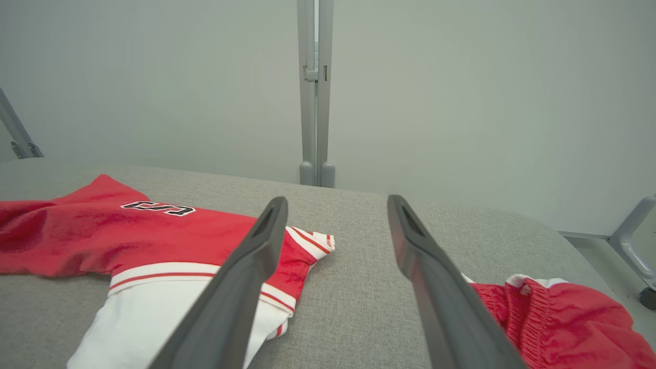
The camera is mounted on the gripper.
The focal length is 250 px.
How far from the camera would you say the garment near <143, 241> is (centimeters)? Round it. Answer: Approximately 22 centimeters
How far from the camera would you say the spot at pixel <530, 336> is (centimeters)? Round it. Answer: Approximately 19 centimeters
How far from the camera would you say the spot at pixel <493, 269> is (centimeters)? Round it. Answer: Approximately 28 centimeters
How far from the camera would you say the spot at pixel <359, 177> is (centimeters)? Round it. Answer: Approximately 68 centimeters
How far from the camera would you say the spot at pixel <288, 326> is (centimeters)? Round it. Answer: Approximately 21 centimeters
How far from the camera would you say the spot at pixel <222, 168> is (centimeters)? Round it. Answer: Approximately 73 centimeters
